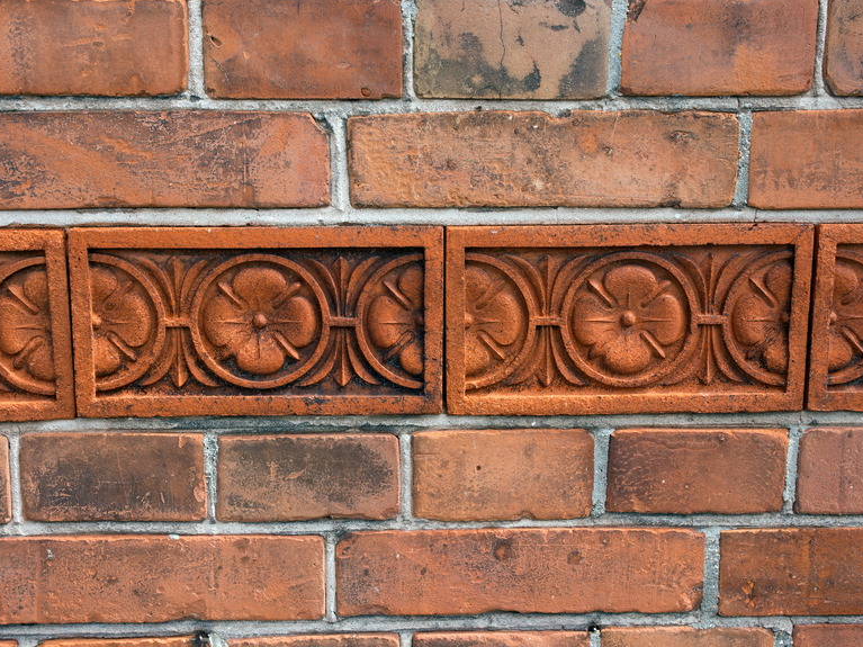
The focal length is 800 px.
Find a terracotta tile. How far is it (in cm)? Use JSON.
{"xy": [272, 298], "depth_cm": 46.5}
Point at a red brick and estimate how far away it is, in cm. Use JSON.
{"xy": [127, 161], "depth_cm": 44.7}
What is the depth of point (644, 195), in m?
0.457
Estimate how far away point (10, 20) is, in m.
0.438
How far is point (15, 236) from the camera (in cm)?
45.0
